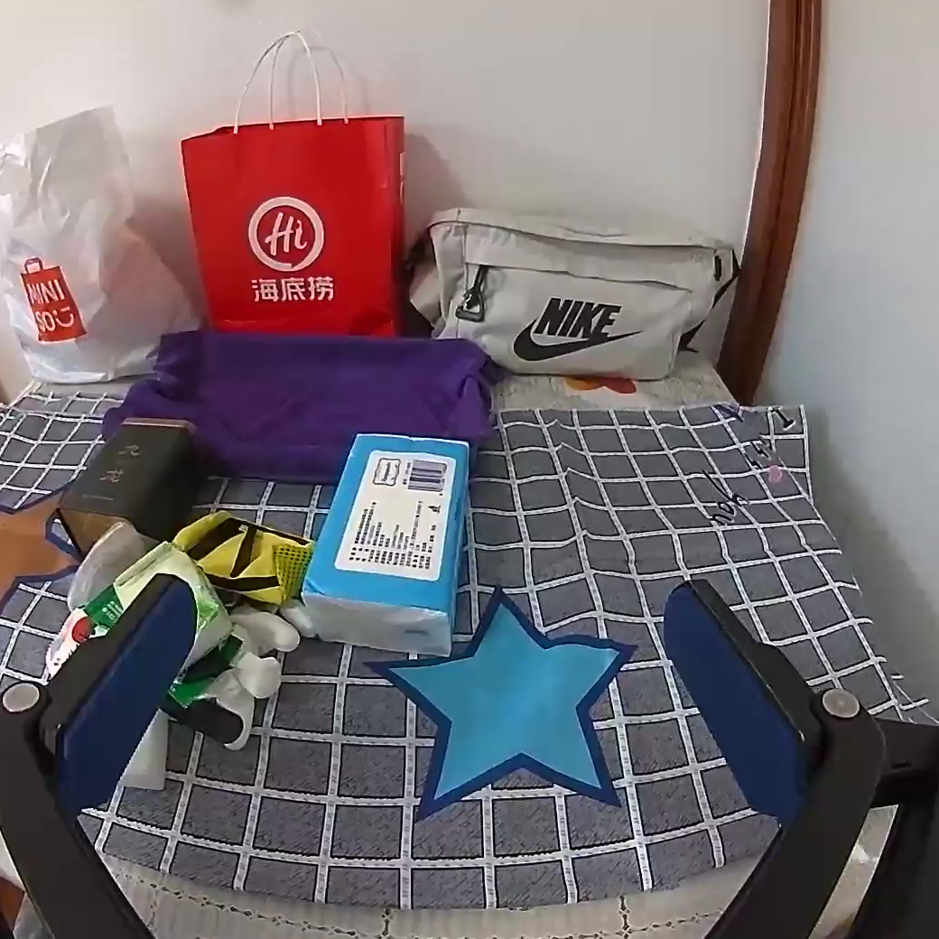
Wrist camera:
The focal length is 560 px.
- To set a cup at the far left of the pair in the image, next to which object should it go, the blue star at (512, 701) or the yellow pouch?
1. the yellow pouch
2. the blue star
- 1
- If the image is turned a quarter turn clockwise, does the blue star end up higher or lower than the yellow pouch?
1. lower
2. higher
- 1
